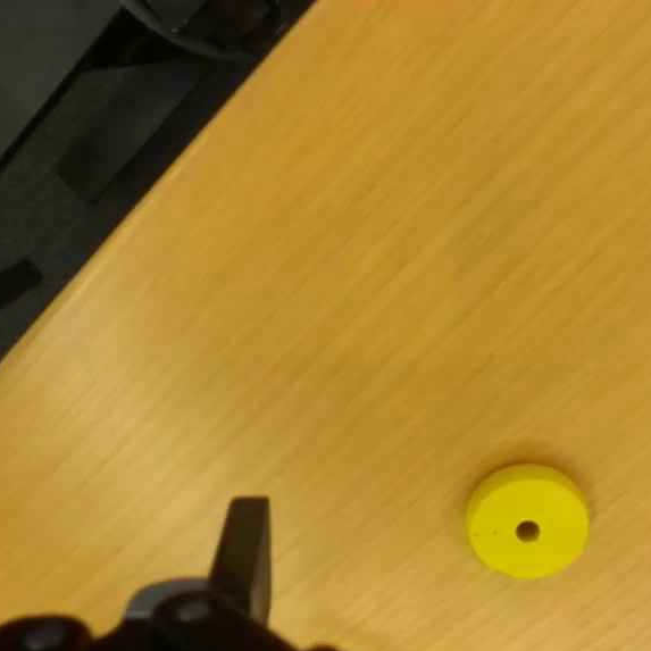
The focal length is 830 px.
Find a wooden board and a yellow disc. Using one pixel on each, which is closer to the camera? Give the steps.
Wooden board: pixel (509, 245), depth ≈ 22.7 cm
Yellow disc: pixel (524, 509), depth ≈ 25.4 cm
Depths: 22.7 < 25.4
Closer to the camera: wooden board
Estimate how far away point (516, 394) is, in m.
0.247
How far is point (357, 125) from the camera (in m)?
0.216
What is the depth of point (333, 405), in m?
0.251
